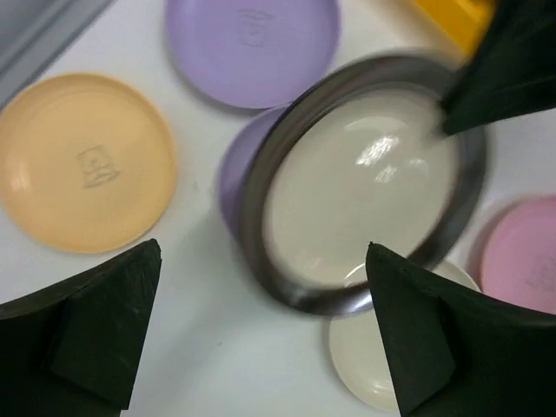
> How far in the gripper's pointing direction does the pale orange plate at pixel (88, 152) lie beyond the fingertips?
Approximately 0.221 meters.
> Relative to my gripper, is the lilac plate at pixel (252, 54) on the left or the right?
Left, as far as I can tell.
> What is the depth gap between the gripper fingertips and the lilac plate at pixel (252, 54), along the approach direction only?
About 0.317 meters.
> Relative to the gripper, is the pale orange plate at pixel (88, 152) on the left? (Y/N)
Y
